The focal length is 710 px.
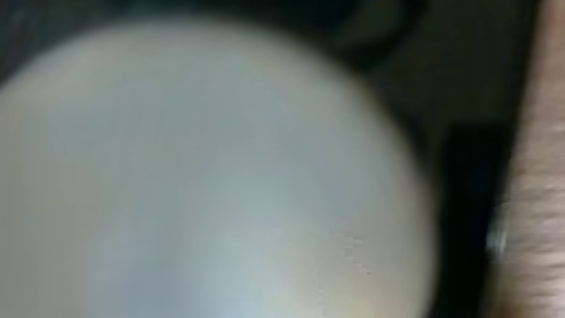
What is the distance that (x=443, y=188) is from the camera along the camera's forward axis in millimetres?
85

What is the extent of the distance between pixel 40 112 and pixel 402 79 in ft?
0.132

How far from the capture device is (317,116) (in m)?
0.080

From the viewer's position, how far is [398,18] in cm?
7.9

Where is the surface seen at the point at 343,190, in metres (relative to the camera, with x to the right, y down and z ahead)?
(0.007, 0.004, 0.082)

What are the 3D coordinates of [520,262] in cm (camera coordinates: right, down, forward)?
(3.0, 1.3, 9.2)

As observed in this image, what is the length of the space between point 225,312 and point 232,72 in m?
0.029

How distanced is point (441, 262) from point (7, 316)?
53mm

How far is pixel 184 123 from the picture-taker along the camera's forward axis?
3.06 inches

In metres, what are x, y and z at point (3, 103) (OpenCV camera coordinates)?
(-0.031, -0.006, 0.076)

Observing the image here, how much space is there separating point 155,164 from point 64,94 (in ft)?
0.041

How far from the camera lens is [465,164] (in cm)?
8.5

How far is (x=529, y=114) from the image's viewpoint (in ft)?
0.281

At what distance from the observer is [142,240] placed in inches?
3.17

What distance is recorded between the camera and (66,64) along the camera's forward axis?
76 millimetres

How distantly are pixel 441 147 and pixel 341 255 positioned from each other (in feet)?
0.056

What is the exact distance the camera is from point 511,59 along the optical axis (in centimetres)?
8.3
